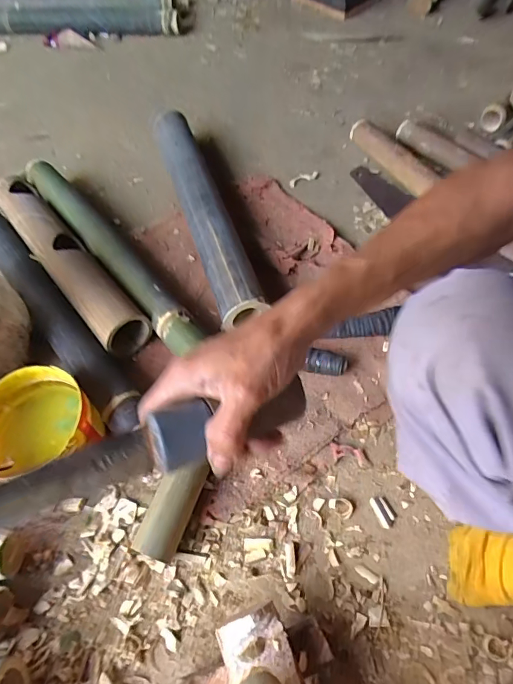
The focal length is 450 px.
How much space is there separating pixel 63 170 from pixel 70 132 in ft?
0.56

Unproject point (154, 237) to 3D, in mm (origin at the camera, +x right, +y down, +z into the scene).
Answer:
(-198, -205, 882)

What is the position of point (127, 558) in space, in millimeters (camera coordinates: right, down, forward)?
(-161, 269, 561)

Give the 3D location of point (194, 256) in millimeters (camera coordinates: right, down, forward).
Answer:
(-114, -159, 837)

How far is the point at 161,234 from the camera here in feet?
2.91

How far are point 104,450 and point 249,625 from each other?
0.29 meters

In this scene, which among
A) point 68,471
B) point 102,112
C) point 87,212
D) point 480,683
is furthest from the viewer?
point 102,112

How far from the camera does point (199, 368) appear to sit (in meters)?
0.28

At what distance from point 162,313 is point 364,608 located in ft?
1.58

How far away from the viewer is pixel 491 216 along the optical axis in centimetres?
30.7

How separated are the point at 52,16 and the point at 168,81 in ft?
1.59

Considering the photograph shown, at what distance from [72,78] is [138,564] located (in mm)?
1274

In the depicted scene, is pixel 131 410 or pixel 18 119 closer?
pixel 131 410

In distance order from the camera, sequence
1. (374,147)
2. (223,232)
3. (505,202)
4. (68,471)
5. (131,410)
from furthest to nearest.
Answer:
(374,147) → (223,232) → (131,410) → (505,202) → (68,471)

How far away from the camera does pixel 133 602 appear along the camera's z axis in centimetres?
53.7

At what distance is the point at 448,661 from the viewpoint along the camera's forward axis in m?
0.48

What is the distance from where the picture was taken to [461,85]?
39.95 inches

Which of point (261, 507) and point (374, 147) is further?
point (374, 147)

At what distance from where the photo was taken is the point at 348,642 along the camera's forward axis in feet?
1.64

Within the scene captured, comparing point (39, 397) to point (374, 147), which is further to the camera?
point (374, 147)

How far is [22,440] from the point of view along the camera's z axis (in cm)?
63.3

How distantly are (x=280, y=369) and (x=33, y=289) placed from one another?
62.1cm

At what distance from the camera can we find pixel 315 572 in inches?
21.51
